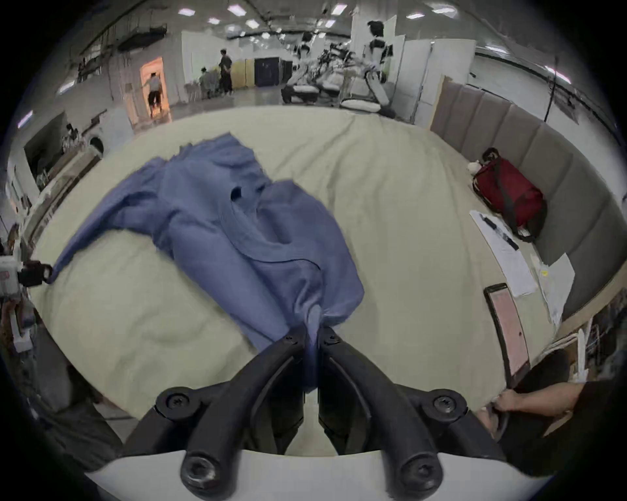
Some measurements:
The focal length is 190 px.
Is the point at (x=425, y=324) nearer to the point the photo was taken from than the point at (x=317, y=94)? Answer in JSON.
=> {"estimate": true}
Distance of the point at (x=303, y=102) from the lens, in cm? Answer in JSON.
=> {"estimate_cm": 270.0}
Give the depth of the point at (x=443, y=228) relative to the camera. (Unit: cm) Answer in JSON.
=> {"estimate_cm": 26.3}
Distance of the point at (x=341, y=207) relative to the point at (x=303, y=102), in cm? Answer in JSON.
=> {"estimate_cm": 361.5}
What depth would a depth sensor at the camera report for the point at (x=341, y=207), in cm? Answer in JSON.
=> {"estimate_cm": 26.3}
